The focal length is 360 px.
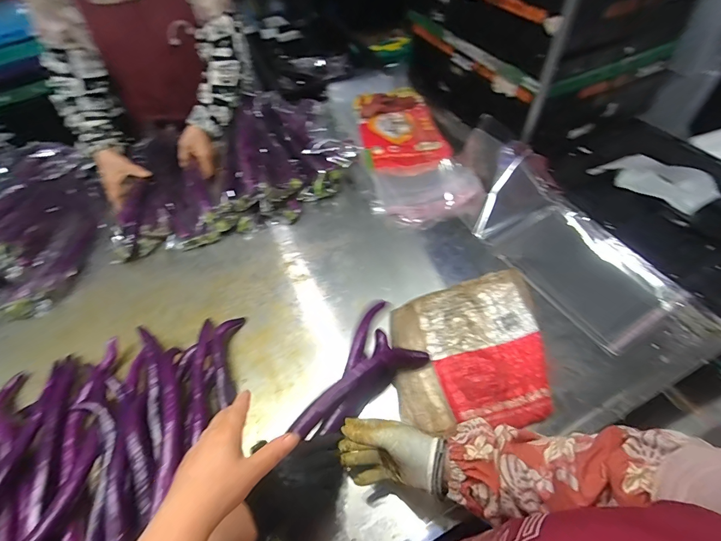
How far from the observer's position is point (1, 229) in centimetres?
75.5

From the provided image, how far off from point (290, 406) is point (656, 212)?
85.6cm

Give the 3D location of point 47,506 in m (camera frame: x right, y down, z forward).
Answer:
(-0.443, 0.334, 0.507)

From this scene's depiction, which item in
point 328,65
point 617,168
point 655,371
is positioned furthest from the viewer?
point 328,65

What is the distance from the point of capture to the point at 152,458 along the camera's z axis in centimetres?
51.1

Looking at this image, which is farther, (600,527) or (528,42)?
(528,42)

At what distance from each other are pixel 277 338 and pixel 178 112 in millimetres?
724

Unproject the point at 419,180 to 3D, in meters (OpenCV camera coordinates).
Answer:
(0.142, -0.219, 0.870)

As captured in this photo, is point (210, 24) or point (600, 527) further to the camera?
point (210, 24)

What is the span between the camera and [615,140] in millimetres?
896

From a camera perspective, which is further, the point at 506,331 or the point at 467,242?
the point at 467,242

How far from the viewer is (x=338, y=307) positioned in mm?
718

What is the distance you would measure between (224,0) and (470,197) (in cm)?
75.2

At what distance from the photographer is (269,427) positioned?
0.571 meters

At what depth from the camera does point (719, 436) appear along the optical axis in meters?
0.661

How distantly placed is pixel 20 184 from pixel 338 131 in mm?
759

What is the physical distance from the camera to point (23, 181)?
811mm

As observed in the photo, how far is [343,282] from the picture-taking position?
0.754 metres

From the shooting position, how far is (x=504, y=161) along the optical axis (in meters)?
0.827

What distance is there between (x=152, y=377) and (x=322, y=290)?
0.331m

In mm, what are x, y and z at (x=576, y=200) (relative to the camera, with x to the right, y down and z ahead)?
(479, -154, 796)

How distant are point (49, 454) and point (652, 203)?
1.211m

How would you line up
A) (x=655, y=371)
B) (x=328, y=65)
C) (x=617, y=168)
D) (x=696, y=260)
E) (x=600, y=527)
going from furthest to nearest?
(x=328, y=65), (x=617, y=168), (x=696, y=260), (x=655, y=371), (x=600, y=527)
